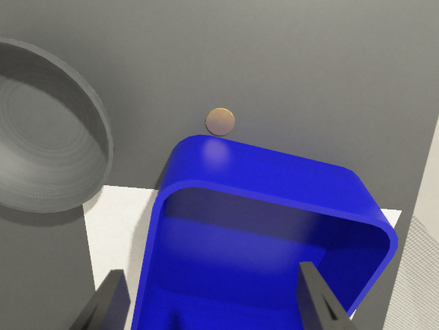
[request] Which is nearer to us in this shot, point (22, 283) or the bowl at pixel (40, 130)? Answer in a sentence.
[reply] The bowl at pixel (40, 130) is closer to the camera.
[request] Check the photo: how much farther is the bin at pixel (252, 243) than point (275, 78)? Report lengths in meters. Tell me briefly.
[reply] Approximately 0.084 meters.
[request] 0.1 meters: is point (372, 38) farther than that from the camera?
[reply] Yes
